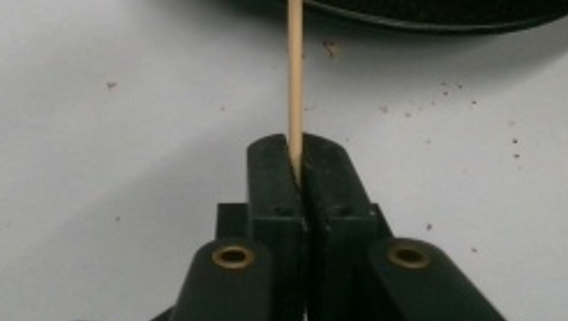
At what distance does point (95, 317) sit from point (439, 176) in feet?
0.33

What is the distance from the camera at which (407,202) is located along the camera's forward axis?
14.5 cm

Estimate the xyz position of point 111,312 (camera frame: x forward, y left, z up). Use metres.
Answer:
(0.117, 0.041, -0.036)

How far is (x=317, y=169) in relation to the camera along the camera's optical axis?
8.9 centimetres

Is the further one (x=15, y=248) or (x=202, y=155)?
(x=202, y=155)

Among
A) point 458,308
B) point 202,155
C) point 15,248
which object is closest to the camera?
point 458,308

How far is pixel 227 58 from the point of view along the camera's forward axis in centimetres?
15.8

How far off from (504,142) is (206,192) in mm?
94

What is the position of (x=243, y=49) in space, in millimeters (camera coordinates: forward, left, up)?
(161, 13, 36)

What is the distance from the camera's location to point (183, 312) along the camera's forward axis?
0.06 metres

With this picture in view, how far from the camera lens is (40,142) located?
0.13 m

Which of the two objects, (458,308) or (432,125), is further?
(432,125)

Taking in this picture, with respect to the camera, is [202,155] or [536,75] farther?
[536,75]

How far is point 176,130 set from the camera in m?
0.14

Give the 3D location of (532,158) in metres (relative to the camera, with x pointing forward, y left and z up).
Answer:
(0.160, -0.076, 0.001)

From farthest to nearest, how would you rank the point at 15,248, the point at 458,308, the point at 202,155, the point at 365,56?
the point at 365,56 > the point at 202,155 > the point at 15,248 > the point at 458,308

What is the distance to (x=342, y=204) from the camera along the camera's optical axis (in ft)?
0.26

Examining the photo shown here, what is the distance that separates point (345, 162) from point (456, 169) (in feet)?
0.24

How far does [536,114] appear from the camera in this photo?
0.17 m

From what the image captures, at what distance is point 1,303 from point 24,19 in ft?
0.29

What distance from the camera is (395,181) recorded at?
0.15 m

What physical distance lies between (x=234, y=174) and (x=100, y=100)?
0.05 meters

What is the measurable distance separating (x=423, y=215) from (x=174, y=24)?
97 mm
